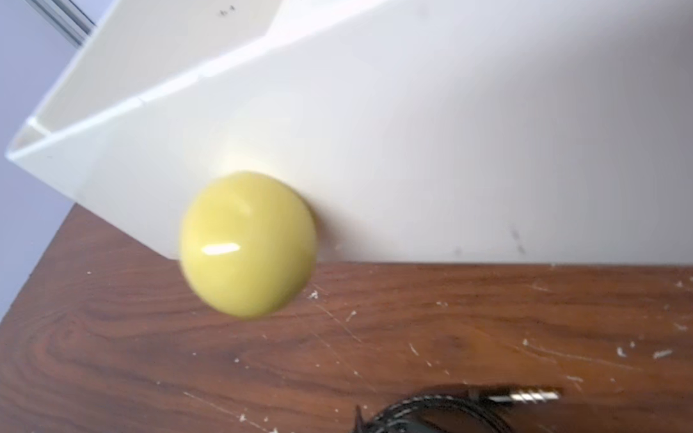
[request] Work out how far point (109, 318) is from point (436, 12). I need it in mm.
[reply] Somewhere around 372 mm.
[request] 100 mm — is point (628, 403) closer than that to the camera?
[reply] no
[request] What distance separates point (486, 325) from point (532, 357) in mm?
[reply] The distance is about 21 mm.
